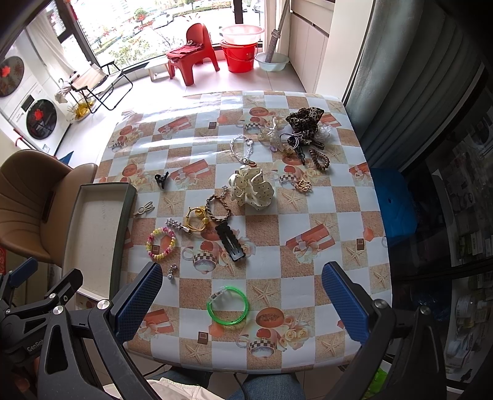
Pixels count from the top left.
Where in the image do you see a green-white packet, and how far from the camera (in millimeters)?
I can't see the green-white packet here.
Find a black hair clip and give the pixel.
(231, 242)
